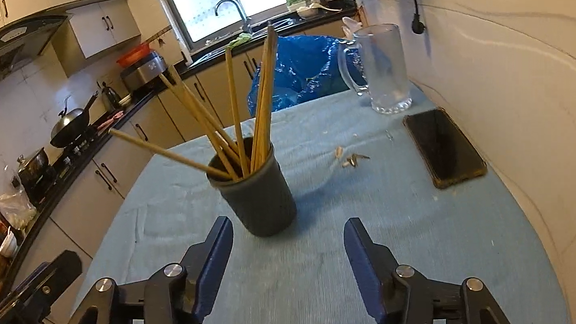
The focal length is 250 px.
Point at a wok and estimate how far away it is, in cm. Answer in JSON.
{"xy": [75, 126], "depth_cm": 101.1}
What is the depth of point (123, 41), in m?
1.547
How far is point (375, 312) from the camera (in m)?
0.067
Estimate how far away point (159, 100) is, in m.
1.577
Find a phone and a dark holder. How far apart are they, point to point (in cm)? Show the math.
Phone: pixel (450, 155), depth ≈ 28.2 cm
Dark holder: pixel (261, 199), depth ≈ 26.8 cm
Difference in the image plane ≈ 25.1 cm
Depth difference = 28.2 - 26.8 = 1.4 cm
Straight-line distance = √(difference in the image plane² + depth difference²) = √(25.1² + 1.4²) = 25.1 cm
